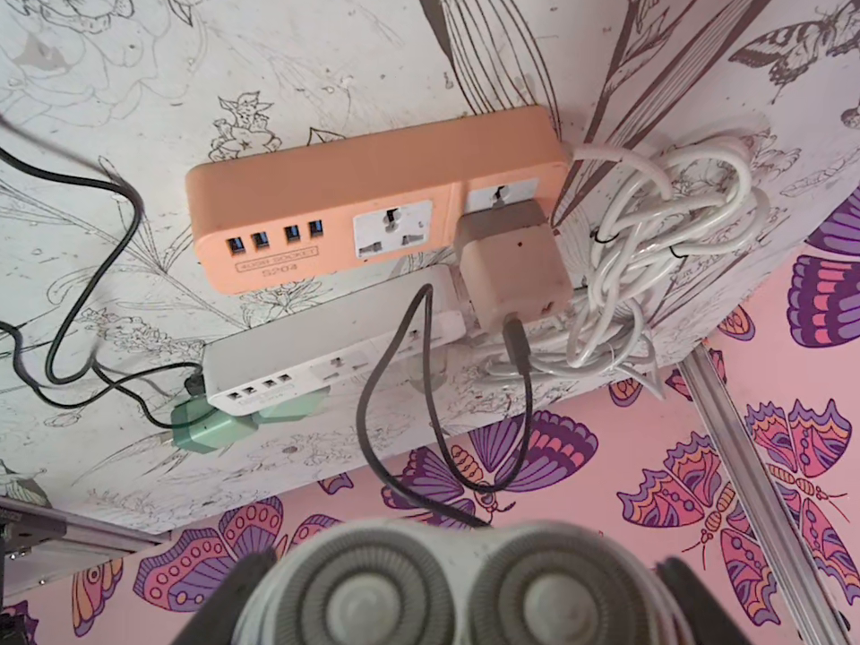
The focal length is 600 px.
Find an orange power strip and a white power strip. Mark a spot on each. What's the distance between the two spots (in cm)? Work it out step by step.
Orange power strip: at (352, 202), depth ≈ 24.0 cm
White power strip: at (316, 348), depth ≈ 35.6 cm
Offset across the image ≈ 8.3 cm
Depth offset = 35.6 − 24.0 = 11.6 cm
Straight-line distance = √(offset across the image² + depth offset²) = √(8.3² + 11.6²) = 14.3 cm
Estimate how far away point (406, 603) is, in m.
0.067
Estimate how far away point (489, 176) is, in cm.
25.5
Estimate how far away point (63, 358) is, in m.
0.326
